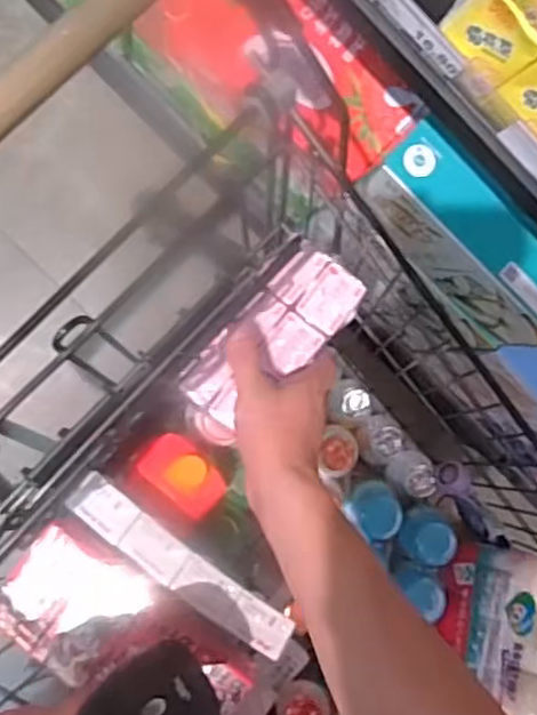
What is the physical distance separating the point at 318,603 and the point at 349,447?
31.9 cm

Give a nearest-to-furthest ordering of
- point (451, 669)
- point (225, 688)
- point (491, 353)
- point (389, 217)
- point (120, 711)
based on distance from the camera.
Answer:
point (451, 669), point (120, 711), point (225, 688), point (389, 217), point (491, 353)

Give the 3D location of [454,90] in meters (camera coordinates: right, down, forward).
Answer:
(0.156, -0.224, 0.618)

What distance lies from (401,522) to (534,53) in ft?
1.459

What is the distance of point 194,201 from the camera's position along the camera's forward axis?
47.64 inches

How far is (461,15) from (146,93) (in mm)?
699

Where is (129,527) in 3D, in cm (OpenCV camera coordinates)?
(-10.6, 12.9, 58.4)

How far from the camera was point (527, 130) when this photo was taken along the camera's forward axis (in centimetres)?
59.5

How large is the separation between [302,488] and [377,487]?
320 mm

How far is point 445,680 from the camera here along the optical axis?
0.383 meters

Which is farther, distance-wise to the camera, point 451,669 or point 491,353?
point 491,353

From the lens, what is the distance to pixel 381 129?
0.836m

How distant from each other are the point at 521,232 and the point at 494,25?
0.273 metres

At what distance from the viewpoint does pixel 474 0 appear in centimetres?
53.4

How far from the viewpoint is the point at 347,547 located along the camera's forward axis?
0.430m

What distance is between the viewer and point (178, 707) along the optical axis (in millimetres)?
453

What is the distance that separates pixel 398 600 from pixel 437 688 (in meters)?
0.046

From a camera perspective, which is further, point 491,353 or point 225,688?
point 491,353

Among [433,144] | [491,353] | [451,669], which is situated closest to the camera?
[451,669]

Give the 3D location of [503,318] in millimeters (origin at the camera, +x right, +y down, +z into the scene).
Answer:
(256, -44, 820)

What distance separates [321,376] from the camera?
539 mm

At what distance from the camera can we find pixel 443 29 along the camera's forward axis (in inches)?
22.62

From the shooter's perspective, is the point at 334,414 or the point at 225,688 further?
the point at 334,414
